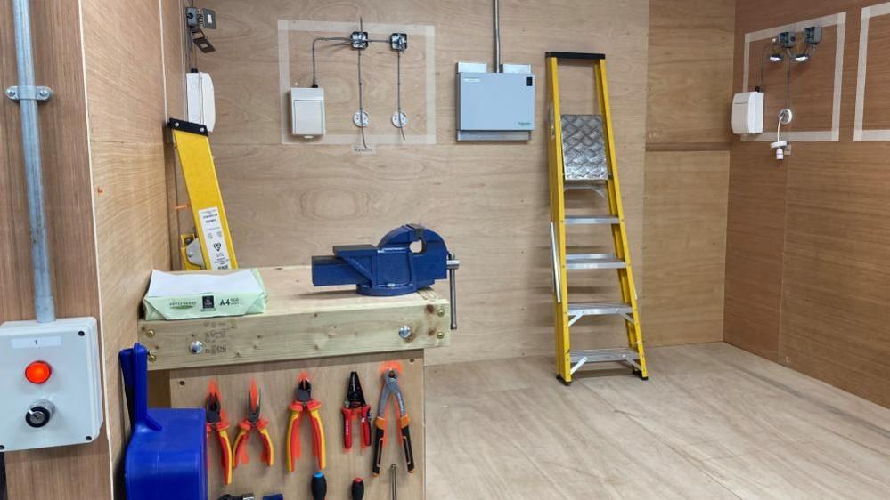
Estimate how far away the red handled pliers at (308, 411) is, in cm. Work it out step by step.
Edge pixels: (304, 372), (289, 471)
Physical size across the line of sight ≈ 25.8 cm
Size in the image = √((304 − 289)² + (471 − 372)²) = 100 px
Focal length ≈ 720 px
Depth = focal length × physical size ÷ size in the image = 720 × 25.8 ÷ 100 = 185.8 cm
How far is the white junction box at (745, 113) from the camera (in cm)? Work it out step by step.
Edge pixels: (747, 91), (747, 135)
Physical size across the line of sight ≈ 27.0 cm
Size in the image = 135 − 91 = 44 px
Depth = focal length × physical size ÷ size in the image = 720 × 27.0 ÷ 44 = 441.8 cm
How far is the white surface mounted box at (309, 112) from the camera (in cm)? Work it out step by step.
Edge pixels: (307, 87), (307, 138)
Physical size across the line of sight ≈ 27.2 cm
Size in the image = 138 − 87 = 51 px
Depth = focal length × physical size ÷ size in the image = 720 × 27.2 ÷ 51 = 384.0 cm
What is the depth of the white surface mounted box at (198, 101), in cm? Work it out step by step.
Edge pixels: (206, 72), (209, 132)
Physical size across the line of sight ≈ 26.1 cm
Size in the image = √((209 − 206)² + (132 − 72)²) = 60 px
Depth = focal length × physical size ÷ size in the image = 720 × 26.1 ÷ 60 = 313.2 cm
